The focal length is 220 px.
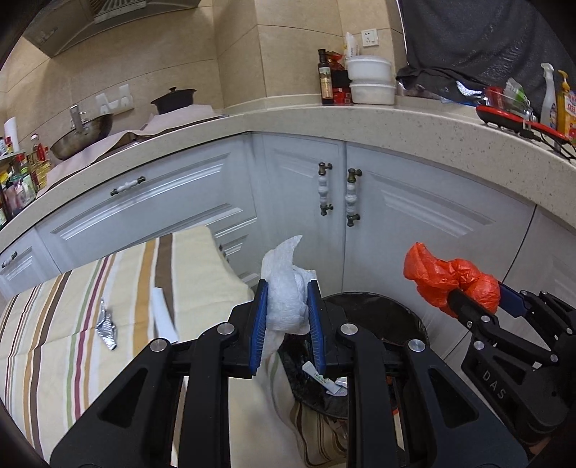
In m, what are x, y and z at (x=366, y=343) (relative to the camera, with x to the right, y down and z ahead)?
(0.027, 0.038, 0.066)

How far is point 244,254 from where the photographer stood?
866 millimetres

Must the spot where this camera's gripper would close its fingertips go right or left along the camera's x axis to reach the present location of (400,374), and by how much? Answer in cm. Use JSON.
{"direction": "right", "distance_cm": 3.9}

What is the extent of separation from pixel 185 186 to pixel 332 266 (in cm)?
49.3

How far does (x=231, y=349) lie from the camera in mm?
69

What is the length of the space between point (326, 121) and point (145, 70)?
1064 mm

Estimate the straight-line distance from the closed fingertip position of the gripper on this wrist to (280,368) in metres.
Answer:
0.199

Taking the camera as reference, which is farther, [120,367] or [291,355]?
[291,355]

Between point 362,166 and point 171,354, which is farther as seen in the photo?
point 362,166

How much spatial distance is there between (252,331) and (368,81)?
844 millimetres

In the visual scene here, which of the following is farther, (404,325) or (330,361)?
(404,325)

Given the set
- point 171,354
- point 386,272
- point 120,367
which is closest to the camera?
point 171,354

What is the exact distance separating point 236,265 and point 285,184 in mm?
414

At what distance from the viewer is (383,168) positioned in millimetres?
332

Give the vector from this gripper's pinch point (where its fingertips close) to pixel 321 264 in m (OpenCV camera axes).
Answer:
(0.094, 0.057, 0.500)

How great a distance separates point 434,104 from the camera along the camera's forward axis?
22.14 inches

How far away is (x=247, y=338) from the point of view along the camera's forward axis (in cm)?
7.4

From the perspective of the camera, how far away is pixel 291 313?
10.6 centimetres

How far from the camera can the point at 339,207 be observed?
46.5cm

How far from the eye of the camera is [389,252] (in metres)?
0.393

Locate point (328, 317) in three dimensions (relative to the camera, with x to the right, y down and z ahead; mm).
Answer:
(16, 34, 85)

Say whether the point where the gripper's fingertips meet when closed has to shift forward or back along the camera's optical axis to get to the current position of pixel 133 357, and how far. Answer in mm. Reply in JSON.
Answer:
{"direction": "forward", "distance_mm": 38}

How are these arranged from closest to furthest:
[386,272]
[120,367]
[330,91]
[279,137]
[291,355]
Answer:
[120,367]
[291,355]
[386,272]
[279,137]
[330,91]

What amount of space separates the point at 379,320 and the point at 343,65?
898 millimetres

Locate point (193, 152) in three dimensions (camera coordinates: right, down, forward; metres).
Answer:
(-0.285, -0.239, 0.585)

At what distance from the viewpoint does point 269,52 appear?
2.020ft

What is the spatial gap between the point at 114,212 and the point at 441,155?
0.761 metres
